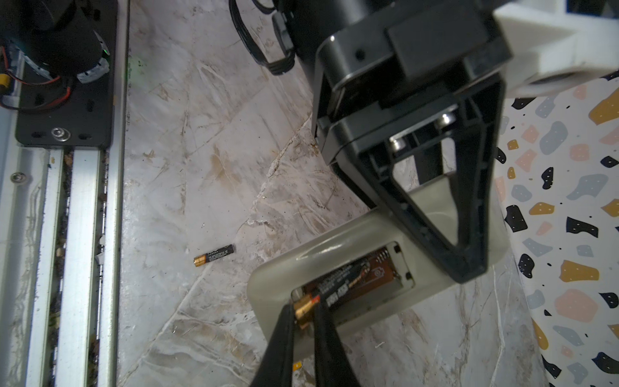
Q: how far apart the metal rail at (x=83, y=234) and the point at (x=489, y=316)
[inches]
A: Approx. 25.0 inches.
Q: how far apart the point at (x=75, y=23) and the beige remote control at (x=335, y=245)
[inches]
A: Approx. 11.8 inches.
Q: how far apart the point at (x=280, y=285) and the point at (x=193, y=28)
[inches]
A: Approx. 14.4 inches.
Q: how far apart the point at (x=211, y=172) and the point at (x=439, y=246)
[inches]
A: Approx. 10.2 inches.
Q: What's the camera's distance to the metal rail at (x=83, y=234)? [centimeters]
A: Approx. 22.0 centimeters.
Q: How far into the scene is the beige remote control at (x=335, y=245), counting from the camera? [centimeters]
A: Approx. 10.6 centimeters.
